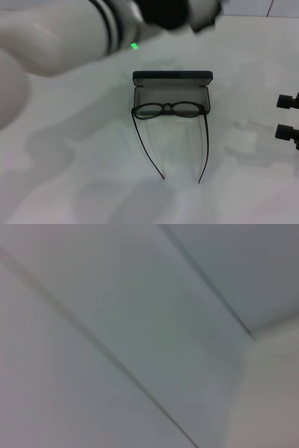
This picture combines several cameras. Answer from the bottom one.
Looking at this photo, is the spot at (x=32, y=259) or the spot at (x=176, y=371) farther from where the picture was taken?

the spot at (x=176, y=371)

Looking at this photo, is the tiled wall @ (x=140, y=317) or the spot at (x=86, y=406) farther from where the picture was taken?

the tiled wall @ (x=140, y=317)

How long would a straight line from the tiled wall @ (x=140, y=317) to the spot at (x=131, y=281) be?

0.075 meters

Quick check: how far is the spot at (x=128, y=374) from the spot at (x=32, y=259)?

0.236 meters

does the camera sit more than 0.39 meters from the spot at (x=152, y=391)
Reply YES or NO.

YES

